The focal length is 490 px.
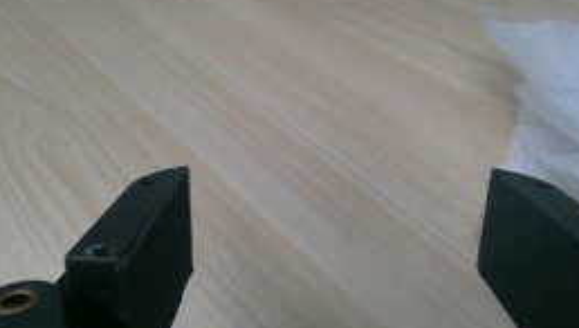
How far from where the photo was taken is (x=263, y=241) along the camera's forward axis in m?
0.149

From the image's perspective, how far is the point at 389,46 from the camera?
0.618 feet

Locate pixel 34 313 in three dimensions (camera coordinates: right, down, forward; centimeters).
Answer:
(-3.2, 1.9, 6.0)

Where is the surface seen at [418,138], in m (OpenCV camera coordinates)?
(0.043, -0.009, 0.162)

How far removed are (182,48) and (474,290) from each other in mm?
145

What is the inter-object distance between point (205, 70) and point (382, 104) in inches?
2.84

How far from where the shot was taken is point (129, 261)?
64 millimetres

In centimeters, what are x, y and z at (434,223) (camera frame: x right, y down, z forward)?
(4.3, 1.8, 14.4)

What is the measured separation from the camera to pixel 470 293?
0.432 feet

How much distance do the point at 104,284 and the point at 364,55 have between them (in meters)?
0.147

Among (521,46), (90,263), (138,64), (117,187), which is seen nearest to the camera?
(90,263)

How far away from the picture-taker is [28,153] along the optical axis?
0.601 ft

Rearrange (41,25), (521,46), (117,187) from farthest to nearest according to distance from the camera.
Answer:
(41,25), (117,187), (521,46)

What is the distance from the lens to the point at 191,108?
0.185 metres

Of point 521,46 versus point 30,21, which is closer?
point 521,46

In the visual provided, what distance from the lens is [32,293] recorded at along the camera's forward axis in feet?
0.212

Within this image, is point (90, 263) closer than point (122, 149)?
Yes

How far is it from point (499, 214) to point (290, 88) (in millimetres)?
109

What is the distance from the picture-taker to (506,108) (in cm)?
16.4

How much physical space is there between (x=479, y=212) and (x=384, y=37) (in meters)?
0.082

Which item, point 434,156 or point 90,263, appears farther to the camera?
point 434,156

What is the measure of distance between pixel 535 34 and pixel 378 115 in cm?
5.5

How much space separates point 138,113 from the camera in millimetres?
187
